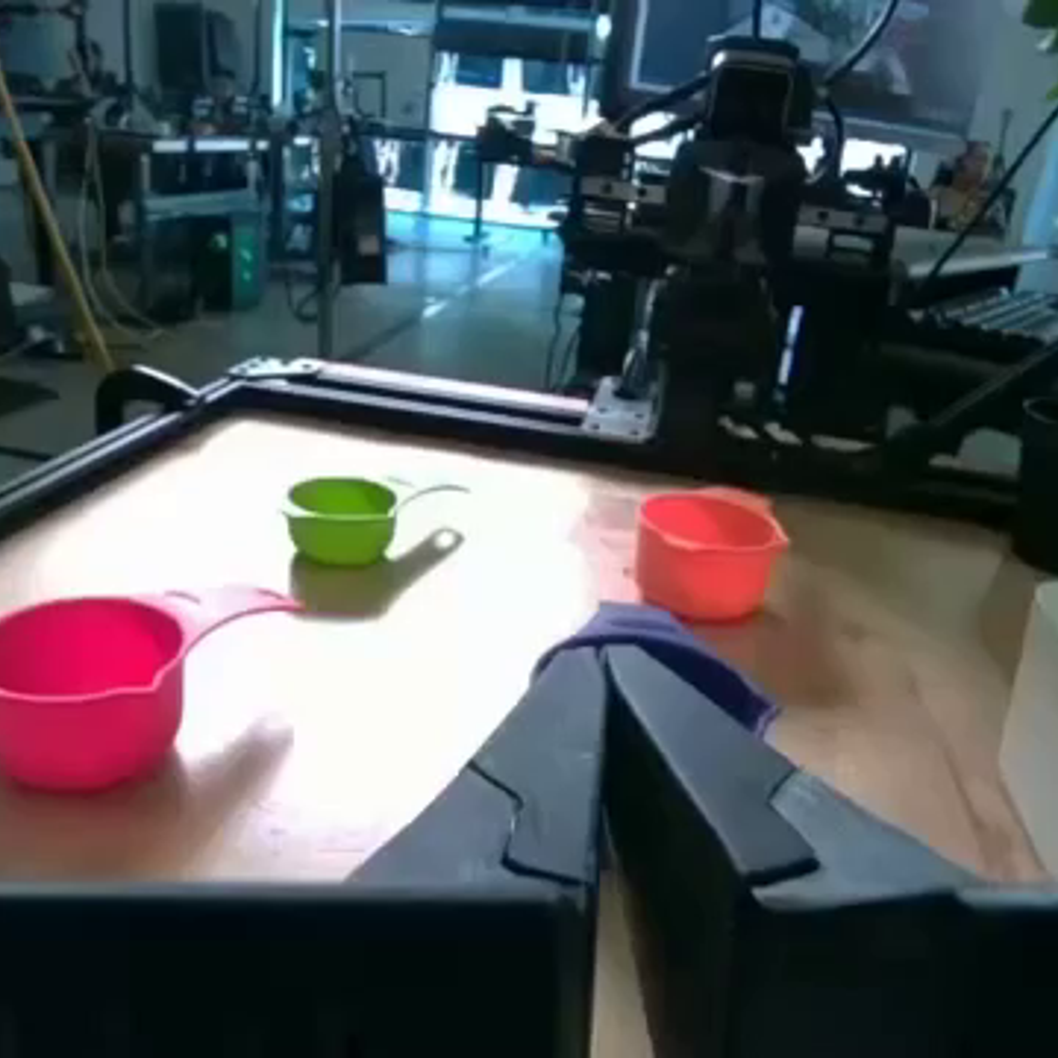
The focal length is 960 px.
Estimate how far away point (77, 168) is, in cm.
433.6
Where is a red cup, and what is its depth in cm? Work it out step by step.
Position in the image: (697, 577)
Endpoints: (636, 553), (780, 553)
Span in the image = 780 - 636 = 144 px
Actual span ≈ 7.9 cm
Distance from the camera = focal length × actual span / span in the image = 960 × 7.9 / 144 = 52.7 cm
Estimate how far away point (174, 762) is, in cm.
37.6
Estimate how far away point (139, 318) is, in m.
4.549
